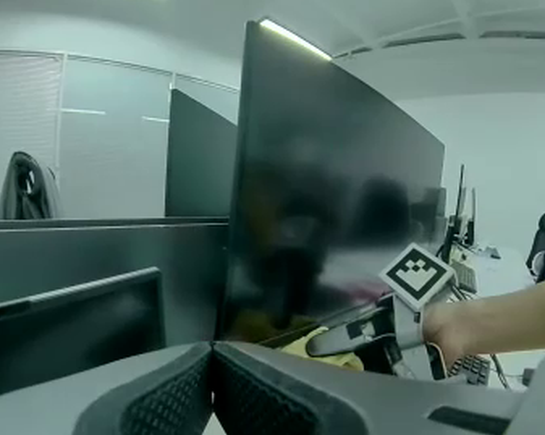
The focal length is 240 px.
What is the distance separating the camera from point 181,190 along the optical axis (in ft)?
1.362

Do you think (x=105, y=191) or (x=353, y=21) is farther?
(x=353, y=21)

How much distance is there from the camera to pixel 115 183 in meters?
2.133

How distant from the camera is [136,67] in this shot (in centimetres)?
209.2

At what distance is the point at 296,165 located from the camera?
0.268 m

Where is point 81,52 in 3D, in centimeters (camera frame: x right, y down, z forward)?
(-175.6, -170.7, 165.6)

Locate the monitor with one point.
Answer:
(330, 206)

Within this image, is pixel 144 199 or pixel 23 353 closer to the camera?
pixel 23 353

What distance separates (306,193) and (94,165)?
247.6 centimetres

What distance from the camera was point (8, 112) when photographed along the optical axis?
1.277 metres

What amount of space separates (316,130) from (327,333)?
23.1cm

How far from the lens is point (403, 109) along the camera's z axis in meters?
3.470

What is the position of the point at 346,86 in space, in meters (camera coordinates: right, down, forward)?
(0.104, -0.170, 0.309)

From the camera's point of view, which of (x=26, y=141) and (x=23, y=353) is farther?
(x=26, y=141)

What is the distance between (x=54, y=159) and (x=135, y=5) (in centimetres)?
196.1

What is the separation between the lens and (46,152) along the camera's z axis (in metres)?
1.598

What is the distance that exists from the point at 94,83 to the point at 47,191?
74.18 inches

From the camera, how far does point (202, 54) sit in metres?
2.612
